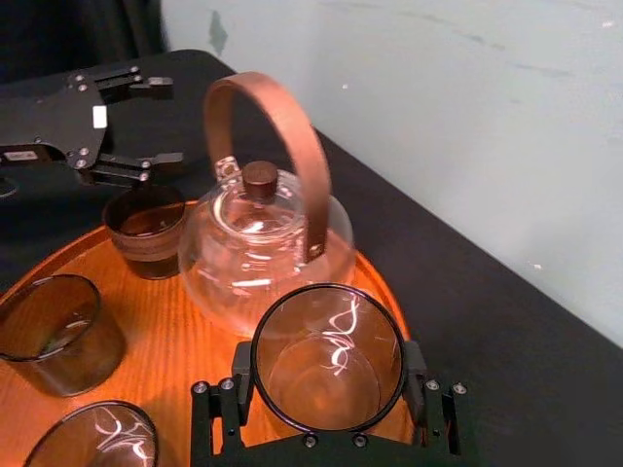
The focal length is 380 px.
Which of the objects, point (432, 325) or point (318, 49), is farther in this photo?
point (318, 49)

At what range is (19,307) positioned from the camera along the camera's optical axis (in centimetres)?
26.8

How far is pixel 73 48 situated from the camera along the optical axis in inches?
32.74

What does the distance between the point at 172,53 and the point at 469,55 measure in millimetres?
613

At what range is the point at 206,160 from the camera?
1.605 feet

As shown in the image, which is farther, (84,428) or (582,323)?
(582,323)

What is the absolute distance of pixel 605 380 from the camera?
0.981 ft

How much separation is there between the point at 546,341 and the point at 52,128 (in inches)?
16.73

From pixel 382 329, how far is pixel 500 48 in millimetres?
259

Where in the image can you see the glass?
(329, 336)

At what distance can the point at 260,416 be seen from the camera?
0.268 metres

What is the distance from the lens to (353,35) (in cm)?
42.7

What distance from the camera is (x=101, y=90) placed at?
1.009 ft

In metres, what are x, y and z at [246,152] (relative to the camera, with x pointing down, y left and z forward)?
(-0.115, 0.089, 0.506)

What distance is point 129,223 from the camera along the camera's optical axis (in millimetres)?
350

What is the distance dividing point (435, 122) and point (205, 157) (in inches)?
11.15

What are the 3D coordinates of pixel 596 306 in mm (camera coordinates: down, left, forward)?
(58, -243, 327)

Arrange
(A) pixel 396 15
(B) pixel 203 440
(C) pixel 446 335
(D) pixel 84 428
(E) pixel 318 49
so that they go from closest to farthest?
1. (B) pixel 203 440
2. (D) pixel 84 428
3. (C) pixel 446 335
4. (A) pixel 396 15
5. (E) pixel 318 49
